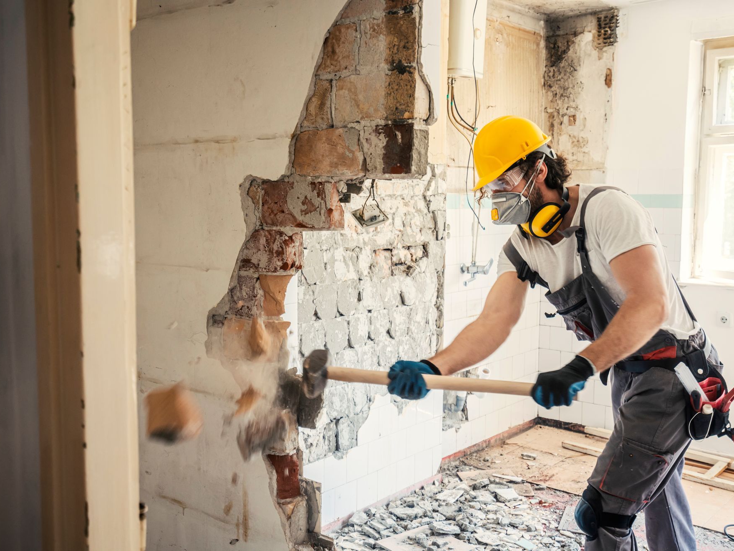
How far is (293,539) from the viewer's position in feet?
6.73

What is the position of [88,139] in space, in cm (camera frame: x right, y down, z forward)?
(-26, -13, 60)

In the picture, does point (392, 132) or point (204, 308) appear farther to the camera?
point (204, 308)

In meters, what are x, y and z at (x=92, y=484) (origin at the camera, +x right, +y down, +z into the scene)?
(-0.27, 0.20, 0.63)

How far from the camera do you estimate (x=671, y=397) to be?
228cm

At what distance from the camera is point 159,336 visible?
2.18 m

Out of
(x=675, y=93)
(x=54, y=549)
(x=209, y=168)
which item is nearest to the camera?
(x=54, y=549)

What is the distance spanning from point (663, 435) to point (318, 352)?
127 cm

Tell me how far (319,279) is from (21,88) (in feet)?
8.09

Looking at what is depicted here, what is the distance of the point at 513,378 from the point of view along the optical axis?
4.74 meters

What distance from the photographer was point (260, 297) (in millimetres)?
2020

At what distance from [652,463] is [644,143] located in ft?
9.49

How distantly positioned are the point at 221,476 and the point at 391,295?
5.32 feet

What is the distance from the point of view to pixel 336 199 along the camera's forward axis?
1895 mm

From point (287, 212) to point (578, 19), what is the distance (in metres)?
3.75

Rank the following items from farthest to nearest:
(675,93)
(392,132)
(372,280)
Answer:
(675,93), (372,280), (392,132)

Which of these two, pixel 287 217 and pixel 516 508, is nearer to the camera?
pixel 287 217

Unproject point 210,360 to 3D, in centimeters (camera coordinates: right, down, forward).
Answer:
(-50, 27, 207)

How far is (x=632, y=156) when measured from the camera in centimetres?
453

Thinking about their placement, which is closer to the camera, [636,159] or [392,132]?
[392,132]

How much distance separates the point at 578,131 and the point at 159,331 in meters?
3.71

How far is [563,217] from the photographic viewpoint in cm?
242

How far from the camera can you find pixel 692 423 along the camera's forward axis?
2.27 metres
